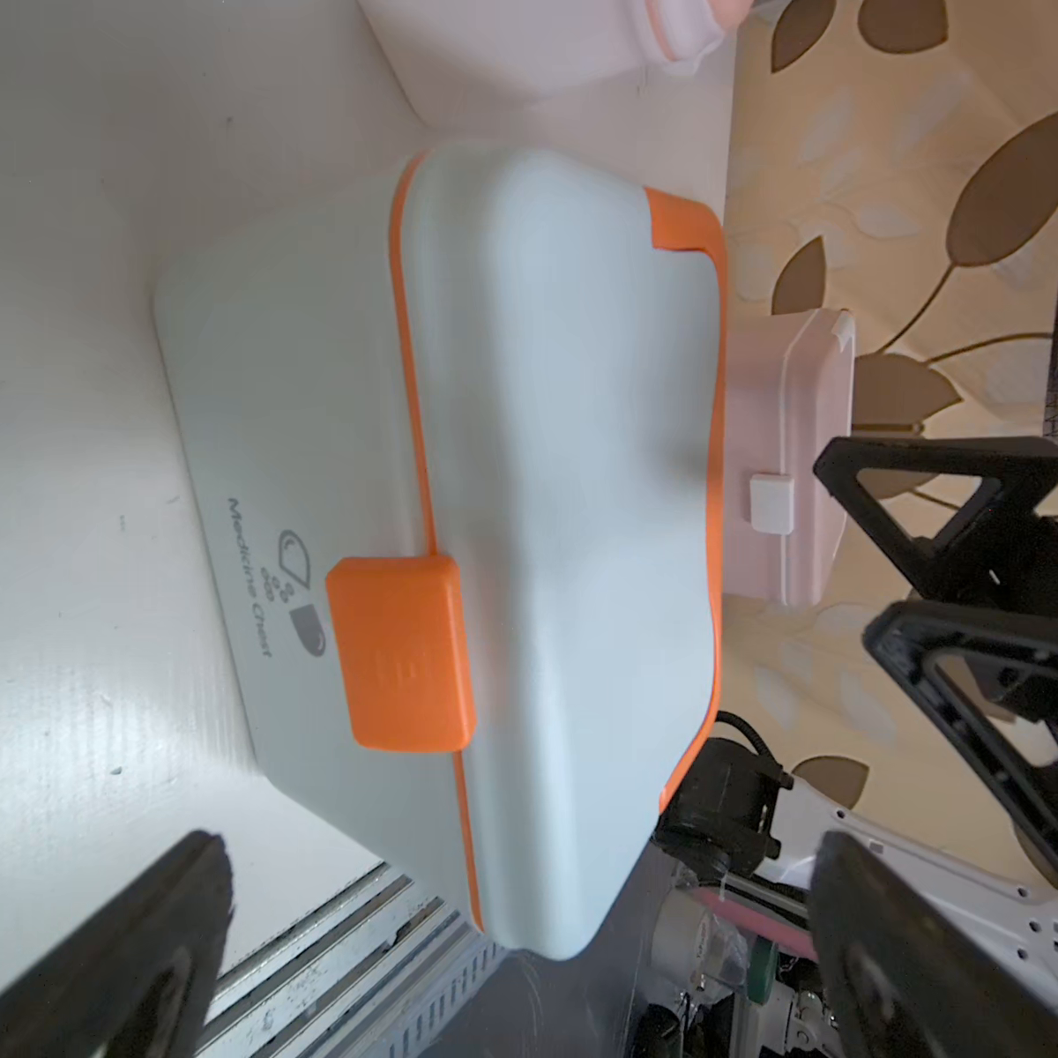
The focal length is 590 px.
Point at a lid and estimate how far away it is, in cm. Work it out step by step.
Pixel: (555, 288)
Opposite edges: (507, 943), (546, 152)
Size in pixels = √((546 - 507)² + (943 - 152)²) = 792 px
True size ≈ 18.9 cm
Distance = focal length · true size / size in pixels = 590 · 18.9 / 792 = 14.1 cm
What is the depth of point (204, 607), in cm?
22.7
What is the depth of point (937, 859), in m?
0.398
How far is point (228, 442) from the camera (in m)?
0.191
